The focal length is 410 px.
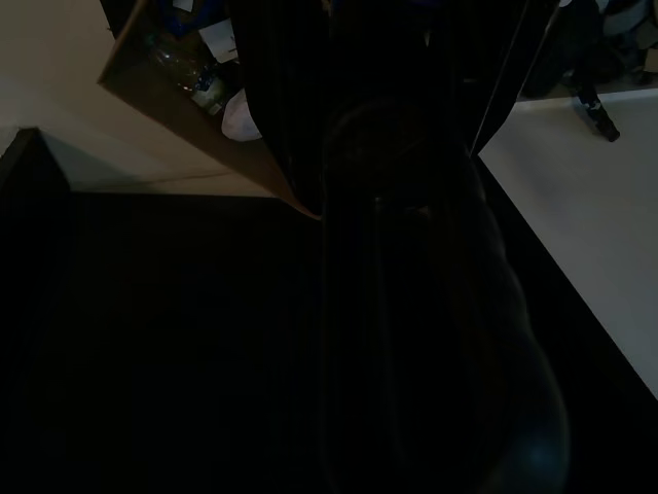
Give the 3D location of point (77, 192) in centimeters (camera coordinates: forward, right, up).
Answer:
(65.3, -40.9, 10.1)

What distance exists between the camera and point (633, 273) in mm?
471

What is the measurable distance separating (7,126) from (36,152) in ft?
0.165

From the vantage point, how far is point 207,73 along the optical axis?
0.584m

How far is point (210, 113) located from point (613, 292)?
1.899ft

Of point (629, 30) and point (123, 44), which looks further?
point (629, 30)

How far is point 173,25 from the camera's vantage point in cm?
54.4

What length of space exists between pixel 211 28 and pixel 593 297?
0.567m

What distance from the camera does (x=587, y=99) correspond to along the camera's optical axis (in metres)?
0.680

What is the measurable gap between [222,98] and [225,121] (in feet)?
0.156

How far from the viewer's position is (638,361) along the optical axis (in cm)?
40.0

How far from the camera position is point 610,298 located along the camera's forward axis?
445mm

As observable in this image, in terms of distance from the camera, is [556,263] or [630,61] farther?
[630,61]

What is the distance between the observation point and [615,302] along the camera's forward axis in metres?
0.442

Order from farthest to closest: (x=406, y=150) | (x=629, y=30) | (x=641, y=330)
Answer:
1. (x=629, y=30)
2. (x=641, y=330)
3. (x=406, y=150)

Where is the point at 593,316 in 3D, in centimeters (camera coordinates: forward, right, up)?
(41.8, 26.9, -6.2)

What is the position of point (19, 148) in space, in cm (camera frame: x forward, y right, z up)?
(54.4, -42.0, 14.4)

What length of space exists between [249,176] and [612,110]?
2.054 ft

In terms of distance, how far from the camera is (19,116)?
1.814ft

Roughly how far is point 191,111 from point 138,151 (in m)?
0.112

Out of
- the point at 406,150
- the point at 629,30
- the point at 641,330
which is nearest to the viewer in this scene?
the point at 406,150

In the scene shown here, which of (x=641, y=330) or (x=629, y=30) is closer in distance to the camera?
(x=641, y=330)

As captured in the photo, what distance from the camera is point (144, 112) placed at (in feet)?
1.706
